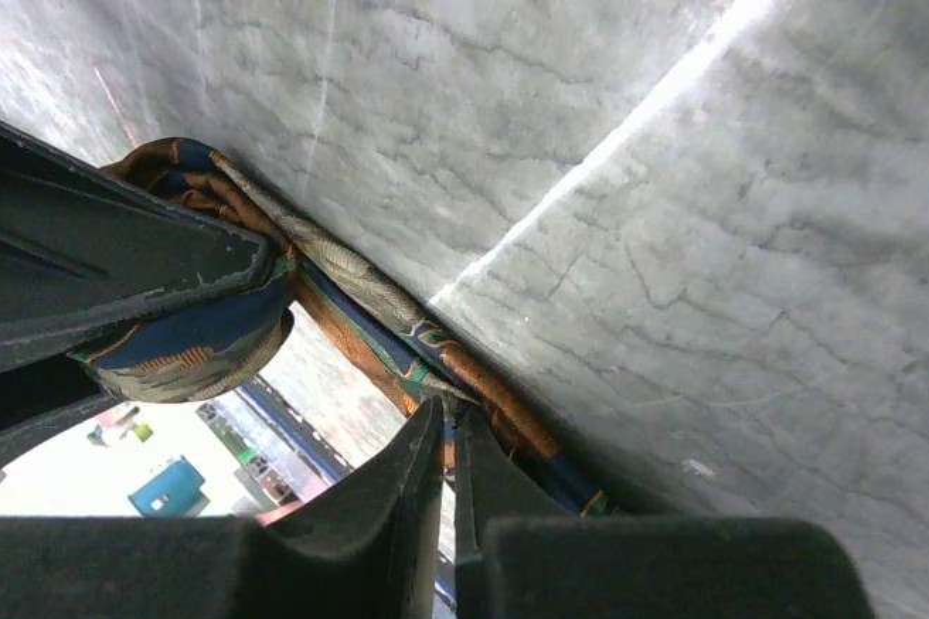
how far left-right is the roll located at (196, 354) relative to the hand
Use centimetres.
left by 6.0

